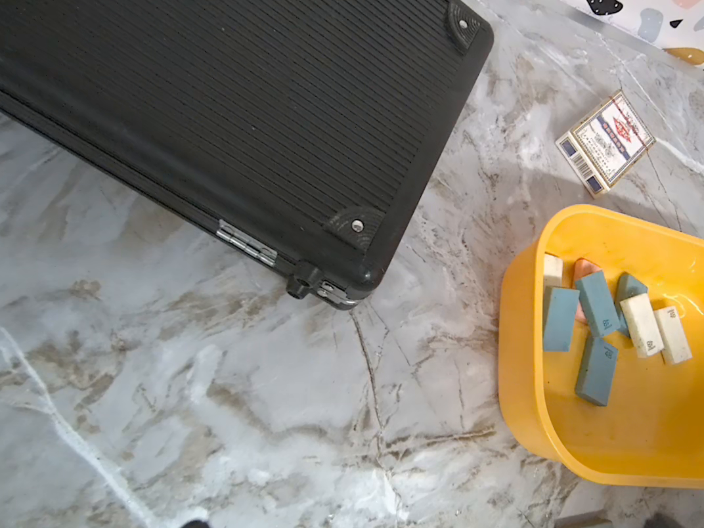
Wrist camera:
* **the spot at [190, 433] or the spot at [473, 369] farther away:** The spot at [473, 369]
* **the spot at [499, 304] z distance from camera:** 12.0 in
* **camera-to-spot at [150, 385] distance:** 10.0 in
